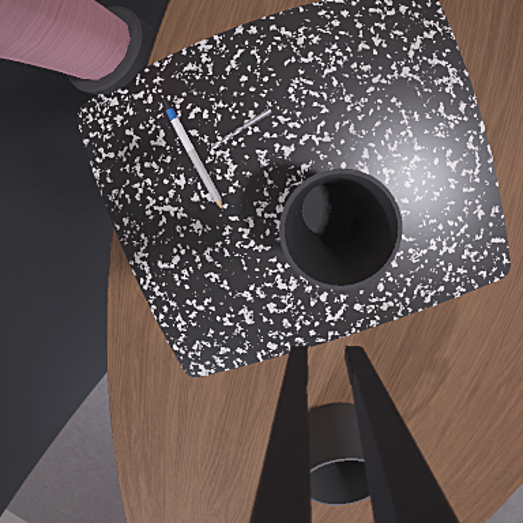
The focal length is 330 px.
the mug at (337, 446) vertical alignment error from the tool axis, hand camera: down: 19.3 cm
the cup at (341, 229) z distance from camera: 29.6 cm
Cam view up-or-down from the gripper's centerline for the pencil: up
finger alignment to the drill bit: left: 5.6 cm / up: 9.8 cm
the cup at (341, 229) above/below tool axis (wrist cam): up: 0.6 cm
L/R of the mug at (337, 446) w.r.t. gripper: right
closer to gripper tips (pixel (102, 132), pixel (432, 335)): pixel (432, 335)
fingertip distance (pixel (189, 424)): 33.9 cm
